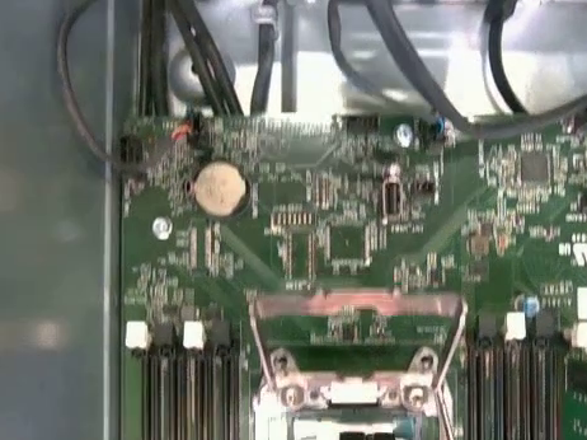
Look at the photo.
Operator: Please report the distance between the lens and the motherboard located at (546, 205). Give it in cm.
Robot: Close to 19.7 cm.
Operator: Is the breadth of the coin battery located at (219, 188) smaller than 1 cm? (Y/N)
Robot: N
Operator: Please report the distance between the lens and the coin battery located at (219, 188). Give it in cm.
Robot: Its depth is about 19.1 cm.
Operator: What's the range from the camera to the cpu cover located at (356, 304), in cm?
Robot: Looks like 18.8 cm.
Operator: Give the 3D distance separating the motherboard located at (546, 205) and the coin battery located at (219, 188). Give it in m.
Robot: Close to 0.127 m.
